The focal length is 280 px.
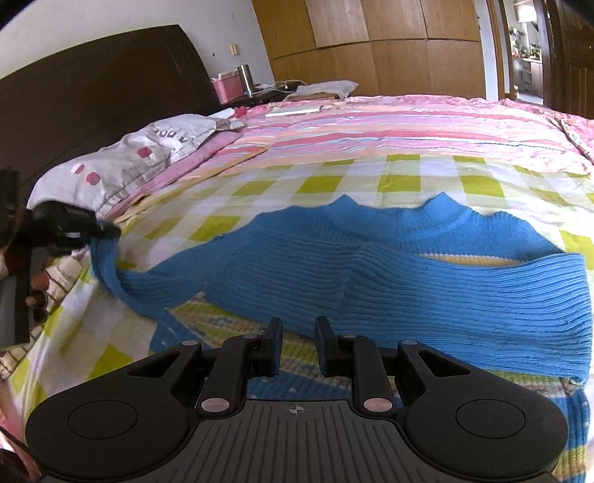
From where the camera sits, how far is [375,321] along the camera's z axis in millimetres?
176

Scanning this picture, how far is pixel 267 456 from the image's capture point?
0.041 metres

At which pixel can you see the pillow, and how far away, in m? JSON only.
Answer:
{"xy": [123, 163], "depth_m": 0.532}

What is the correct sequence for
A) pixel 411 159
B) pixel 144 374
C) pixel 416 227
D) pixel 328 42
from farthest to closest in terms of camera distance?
pixel 328 42
pixel 411 159
pixel 416 227
pixel 144 374

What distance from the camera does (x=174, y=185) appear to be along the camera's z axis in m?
0.603

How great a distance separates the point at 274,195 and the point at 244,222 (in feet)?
0.226

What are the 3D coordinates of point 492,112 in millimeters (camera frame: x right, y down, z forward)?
(558, -413, 565)

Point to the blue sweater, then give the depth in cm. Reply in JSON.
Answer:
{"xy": [371, 260], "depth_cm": 22.0}

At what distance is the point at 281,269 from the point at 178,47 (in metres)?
1.406

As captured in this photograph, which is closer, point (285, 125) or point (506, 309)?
point (506, 309)

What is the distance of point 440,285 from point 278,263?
0.143 metres

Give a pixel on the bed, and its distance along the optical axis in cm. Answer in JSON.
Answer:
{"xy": [333, 174], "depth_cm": 40.4}

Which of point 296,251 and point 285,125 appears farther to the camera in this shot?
point 285,125

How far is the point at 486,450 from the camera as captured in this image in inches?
1.37

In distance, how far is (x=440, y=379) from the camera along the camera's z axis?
61 mm

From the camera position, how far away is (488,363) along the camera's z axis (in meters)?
0.133

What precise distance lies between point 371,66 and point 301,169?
5.986 ft

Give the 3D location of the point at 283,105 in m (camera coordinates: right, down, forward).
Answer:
(-0.064, -0.661, 1.087)

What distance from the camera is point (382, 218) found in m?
0.268

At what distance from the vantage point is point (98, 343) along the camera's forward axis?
0.236 metres
